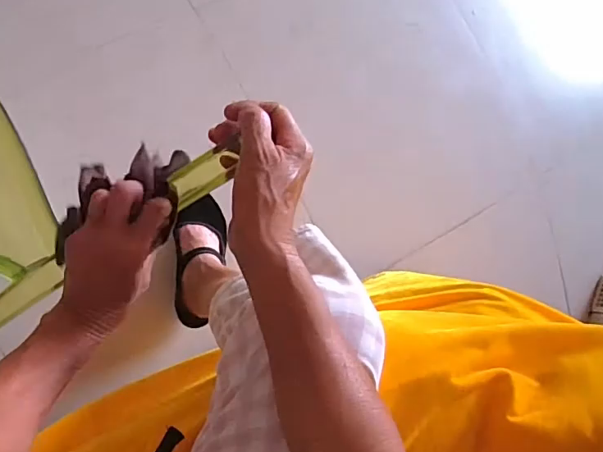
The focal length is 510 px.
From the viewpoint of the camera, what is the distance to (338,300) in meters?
0.407

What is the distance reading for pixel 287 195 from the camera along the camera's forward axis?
0.366 meters

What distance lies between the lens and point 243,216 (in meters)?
0.354

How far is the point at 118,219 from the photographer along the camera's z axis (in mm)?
404

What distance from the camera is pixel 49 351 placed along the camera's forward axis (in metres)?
0.358

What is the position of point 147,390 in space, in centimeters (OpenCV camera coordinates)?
(-20.8, 22.6, 64.3)

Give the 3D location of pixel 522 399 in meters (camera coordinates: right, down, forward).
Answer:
(0.230, 0.152, 0.447)

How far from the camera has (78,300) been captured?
0.395m

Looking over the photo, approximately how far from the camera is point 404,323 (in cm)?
52.0

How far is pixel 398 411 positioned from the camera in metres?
0.443

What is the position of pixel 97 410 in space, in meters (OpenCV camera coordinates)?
(-0.276, 0.253, 0.616)

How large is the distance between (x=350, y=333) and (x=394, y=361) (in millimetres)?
113

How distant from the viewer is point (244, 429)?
15.44 inches
